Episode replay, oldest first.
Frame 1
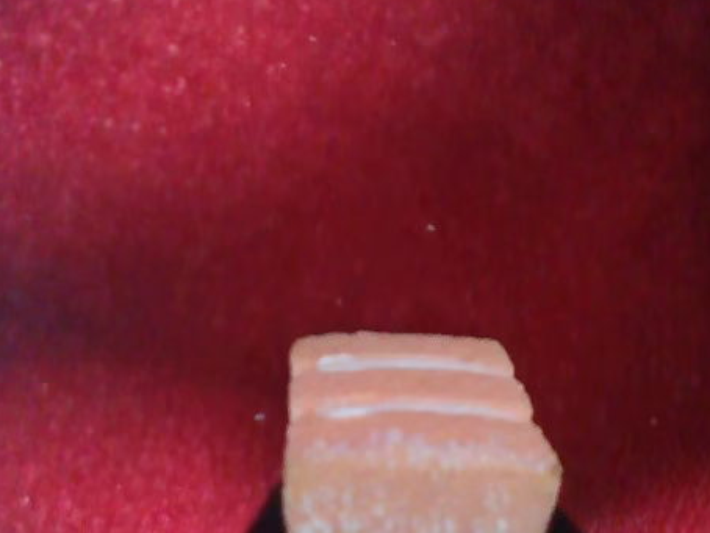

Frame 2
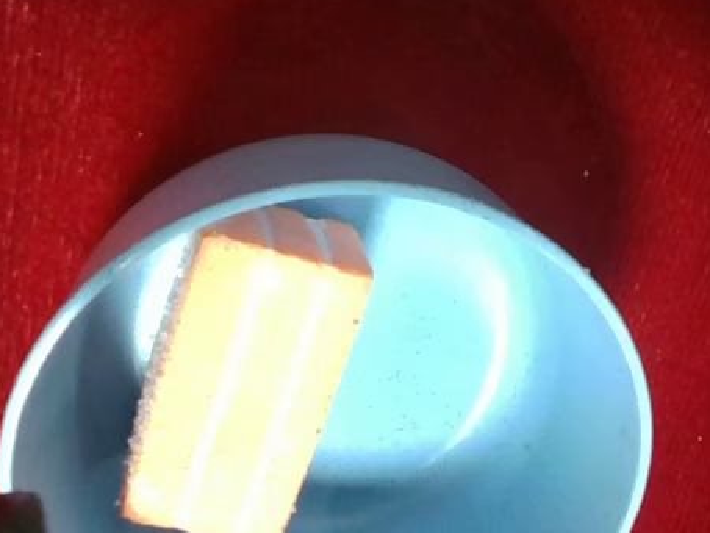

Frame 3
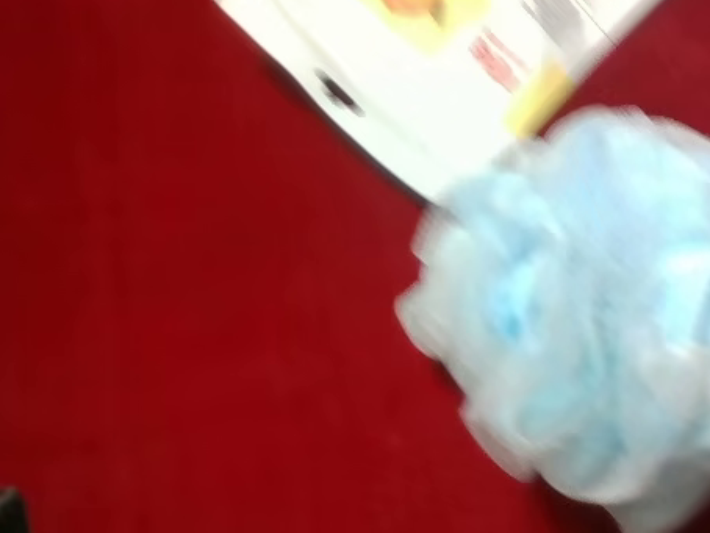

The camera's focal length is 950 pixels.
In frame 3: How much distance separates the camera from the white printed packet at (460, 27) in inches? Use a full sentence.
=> The white printed packet at (460, 27) lies at roughly 17.0 inches from the camera.
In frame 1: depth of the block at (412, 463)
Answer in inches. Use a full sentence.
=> The z-distance from the camera to the block at (412, 463) is 3.5 inches.
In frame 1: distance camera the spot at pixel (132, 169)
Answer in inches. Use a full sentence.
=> In camera coordinates, the spot at pixel (132, 169) has a depth of 4.5 inches.
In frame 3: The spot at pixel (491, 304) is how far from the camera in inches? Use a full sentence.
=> From where the picture was taken, the spot at pixel (491, 304) is about 11.8 inches away.
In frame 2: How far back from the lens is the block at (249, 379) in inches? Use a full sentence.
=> The distance from the camera to the block at (249, 379) is 7.2 inches.
